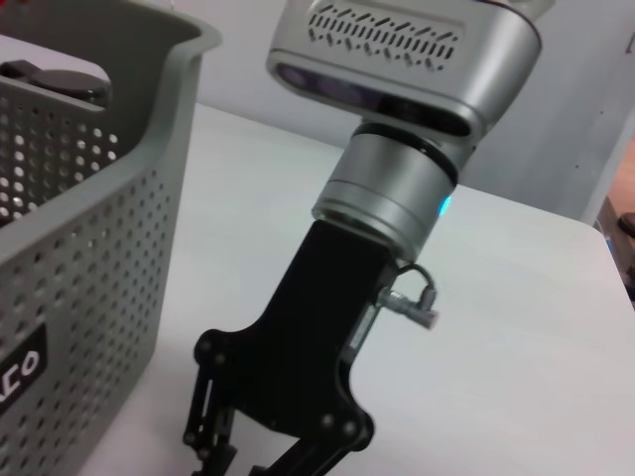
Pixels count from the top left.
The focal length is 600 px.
<question>Please report the distance between the lens and the point at (538, 263). I need it in mm.</question>
<answer>600 mm</answer>
<question>Calculate the distance from the point at (538, 263) to the point at (336, 213). I need it in mm.</question>
<answer>413 mm</answer>
<question>Straight-line distance, the point at (38, 379) to the point at (301, 289)? I need it in mm.</question>
<answer>101 mm</answer>
<question>From where this photo was taken, how far away is the point at (70, 419)? I need it in mm.</question>
<answer>247 mm</answer>
<question>Estimate the distance between the camera and the point at (301, 289). I need it in mm.</question>
<answer>246 mm</answer>
<question>What's the camera's distance to the point at (185, 328)? I need it in mm.</question>
<answer>392 mm</answer>
